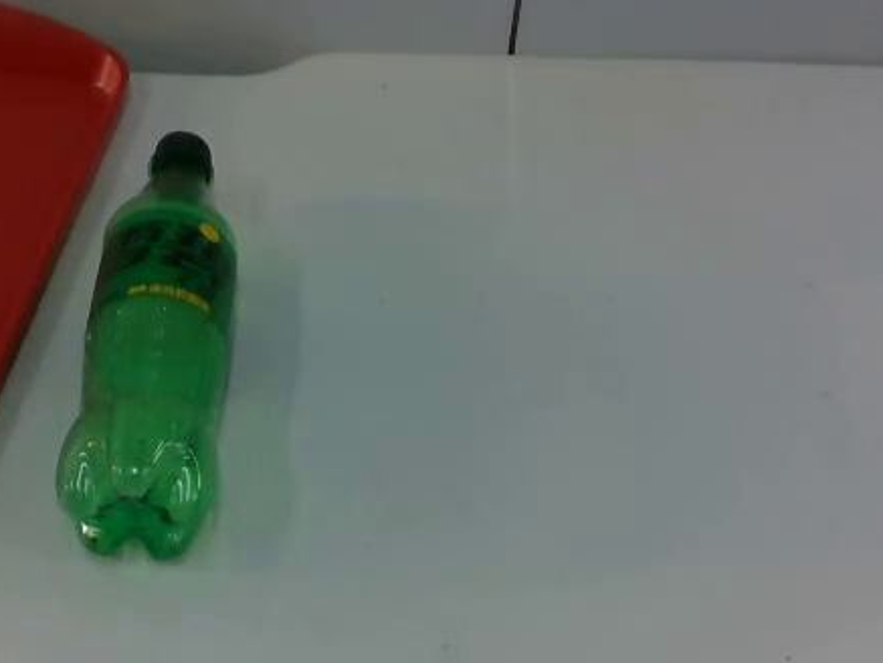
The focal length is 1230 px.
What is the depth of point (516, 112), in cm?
69.0
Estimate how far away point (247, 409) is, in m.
0.543
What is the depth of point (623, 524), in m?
0.499
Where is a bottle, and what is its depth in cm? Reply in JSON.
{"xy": [138, 459], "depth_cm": 46.2}
